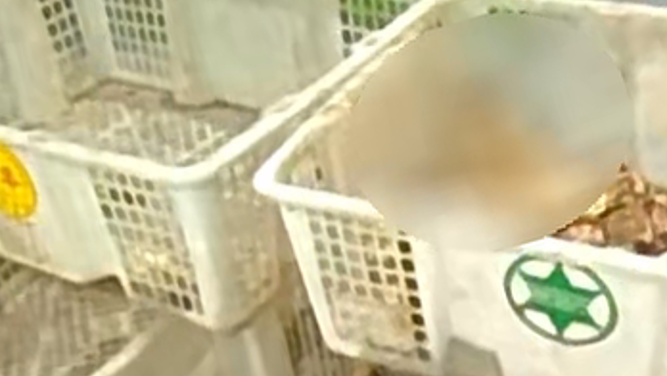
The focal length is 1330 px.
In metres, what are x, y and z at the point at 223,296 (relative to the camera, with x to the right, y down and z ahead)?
(-0.086, 0.084, 1.046)

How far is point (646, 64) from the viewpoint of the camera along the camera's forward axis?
112.8cm

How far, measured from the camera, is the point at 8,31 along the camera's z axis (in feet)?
4.586

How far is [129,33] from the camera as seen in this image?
1473mm

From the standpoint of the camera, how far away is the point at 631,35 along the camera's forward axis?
3.669 feet

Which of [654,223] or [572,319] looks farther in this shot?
[654,223]

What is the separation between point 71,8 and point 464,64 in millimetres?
534

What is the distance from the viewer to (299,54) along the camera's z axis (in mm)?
1336

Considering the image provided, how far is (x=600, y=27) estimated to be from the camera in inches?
44.11

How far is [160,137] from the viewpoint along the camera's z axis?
4.394 feet

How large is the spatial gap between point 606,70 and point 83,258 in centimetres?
47.0

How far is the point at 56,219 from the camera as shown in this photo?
1.107 meters

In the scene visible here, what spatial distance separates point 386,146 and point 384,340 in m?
0.161

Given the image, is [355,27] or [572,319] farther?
[355,27]

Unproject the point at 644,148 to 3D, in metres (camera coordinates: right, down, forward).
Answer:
(0.273, -0.034, 1.156)

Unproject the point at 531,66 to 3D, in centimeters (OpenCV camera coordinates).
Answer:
(16.7, -10.2, 111.5)

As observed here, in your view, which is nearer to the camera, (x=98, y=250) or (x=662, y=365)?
(x=662, y=365)

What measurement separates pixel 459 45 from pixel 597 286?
12.48 inches

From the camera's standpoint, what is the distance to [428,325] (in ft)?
3.195

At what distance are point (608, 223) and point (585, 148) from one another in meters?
0.093

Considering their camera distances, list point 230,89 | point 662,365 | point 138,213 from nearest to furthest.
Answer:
point 662,365
point 138,213
point 230,89

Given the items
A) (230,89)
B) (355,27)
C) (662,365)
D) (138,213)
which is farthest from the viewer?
(230,89)

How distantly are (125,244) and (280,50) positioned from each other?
1.119 ft
